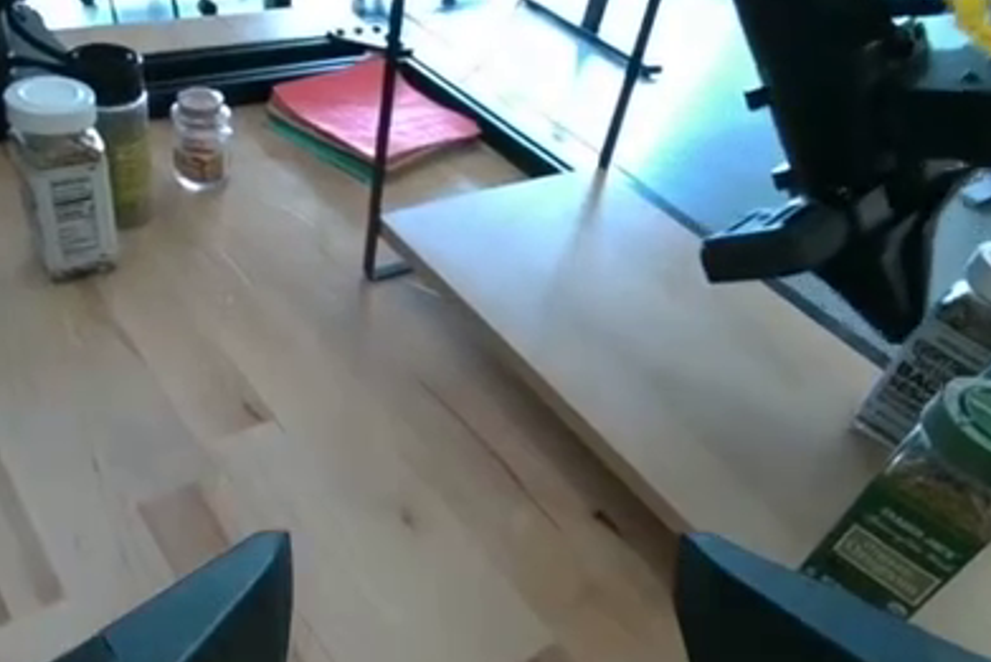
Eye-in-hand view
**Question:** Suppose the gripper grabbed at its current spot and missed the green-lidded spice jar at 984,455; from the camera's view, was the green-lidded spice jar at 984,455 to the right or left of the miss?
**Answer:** right

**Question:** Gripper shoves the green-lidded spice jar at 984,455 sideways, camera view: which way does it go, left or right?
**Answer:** right

